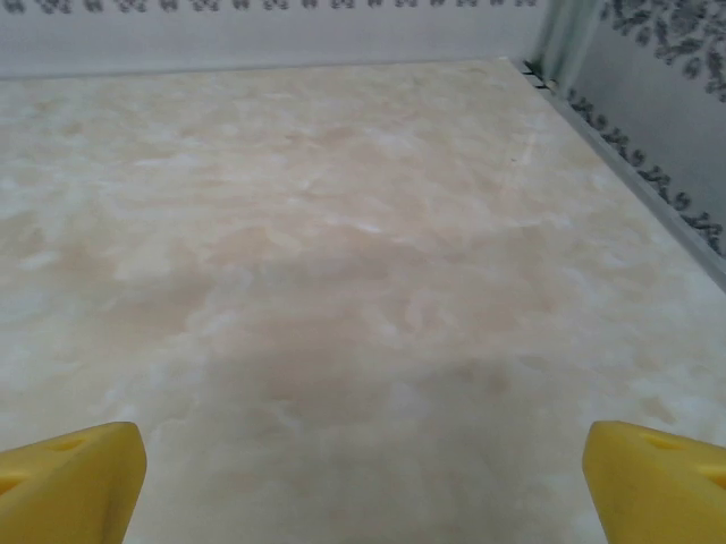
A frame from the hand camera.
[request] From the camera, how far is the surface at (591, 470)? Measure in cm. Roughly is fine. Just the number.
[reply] 9
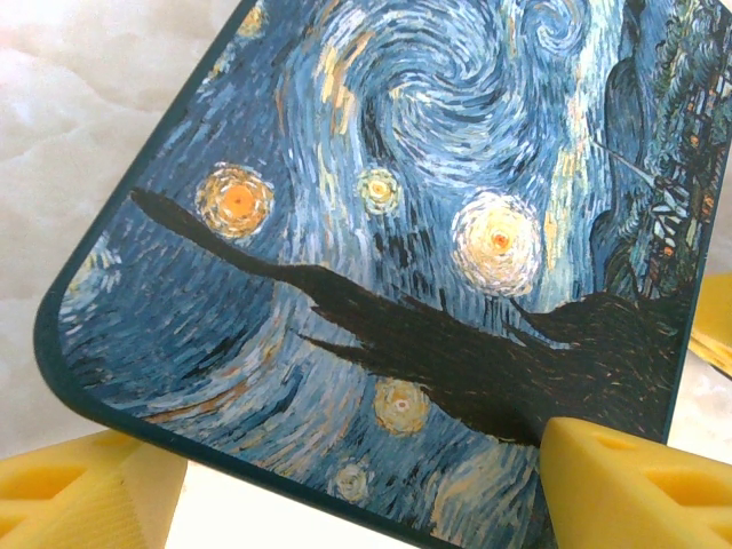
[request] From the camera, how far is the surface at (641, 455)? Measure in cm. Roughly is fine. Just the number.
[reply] 7
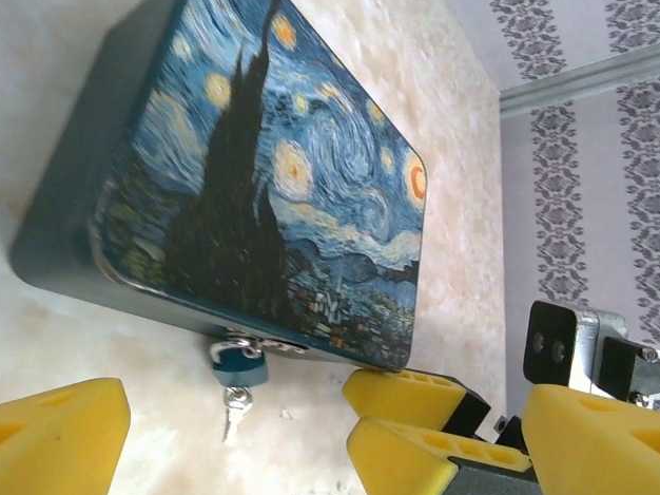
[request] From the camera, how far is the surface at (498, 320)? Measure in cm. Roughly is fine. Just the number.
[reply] 62
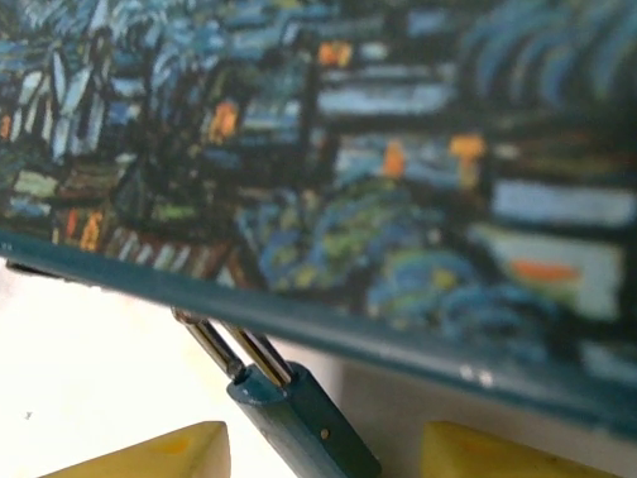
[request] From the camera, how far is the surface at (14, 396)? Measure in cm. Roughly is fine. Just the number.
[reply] 19
